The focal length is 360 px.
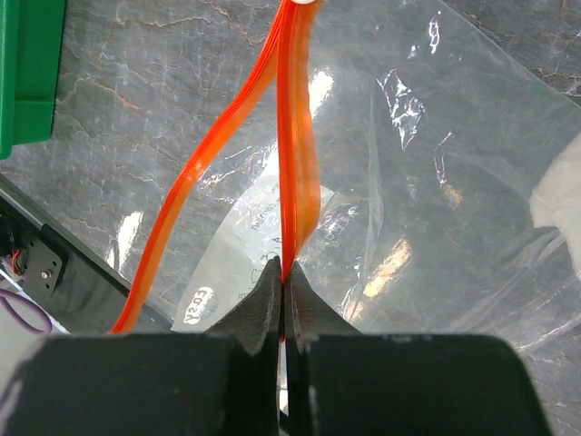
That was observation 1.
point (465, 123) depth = 24.4 cm
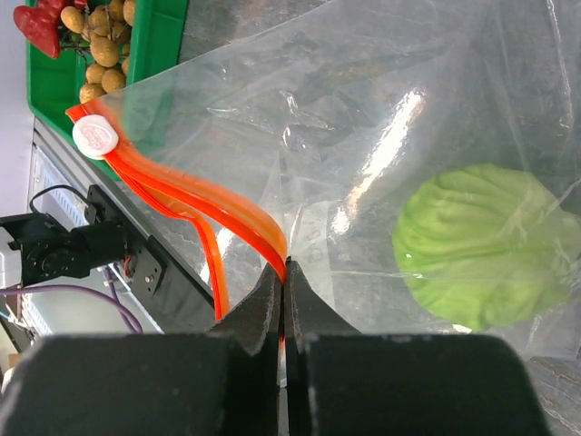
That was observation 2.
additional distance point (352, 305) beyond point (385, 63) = 6.0 cm
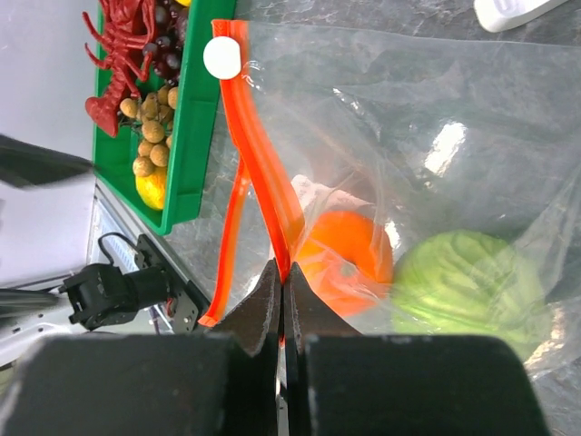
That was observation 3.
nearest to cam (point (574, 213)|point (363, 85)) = point (574, 213)
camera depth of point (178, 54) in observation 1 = 30.6 cm
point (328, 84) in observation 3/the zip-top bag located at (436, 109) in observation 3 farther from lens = point (328, 84) in observation 3
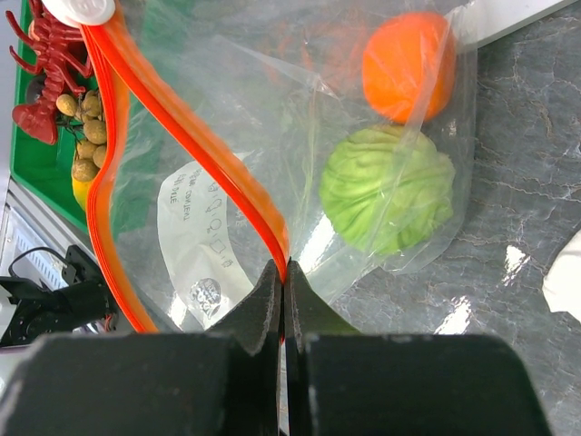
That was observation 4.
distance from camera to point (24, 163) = 53.2 cm
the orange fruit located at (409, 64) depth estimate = 22.7 cm
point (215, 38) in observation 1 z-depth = 29.1 cm
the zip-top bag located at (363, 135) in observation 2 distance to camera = 29.5 cm
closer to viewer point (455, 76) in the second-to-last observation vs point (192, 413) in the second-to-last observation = point (192, 413) in the second-to-last observation
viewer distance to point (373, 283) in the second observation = 31.6 cm
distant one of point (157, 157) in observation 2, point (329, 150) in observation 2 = point (157, 157) in observation 2
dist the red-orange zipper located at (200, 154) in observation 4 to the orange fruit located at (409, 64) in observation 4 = 17.1 cm
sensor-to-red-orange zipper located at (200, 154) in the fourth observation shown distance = 12.0 cm
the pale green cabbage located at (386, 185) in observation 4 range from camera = 23.5 cm
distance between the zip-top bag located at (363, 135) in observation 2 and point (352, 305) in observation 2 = 15.5 cm
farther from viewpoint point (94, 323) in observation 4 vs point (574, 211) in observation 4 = point (94, 323) in observation 4
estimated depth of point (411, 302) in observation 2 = 29.9 cm
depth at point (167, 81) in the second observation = 39.9 cm
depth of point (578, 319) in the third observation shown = 24.2 cm
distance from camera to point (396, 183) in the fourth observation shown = 23.2 cm
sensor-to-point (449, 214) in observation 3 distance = 28.9 cm
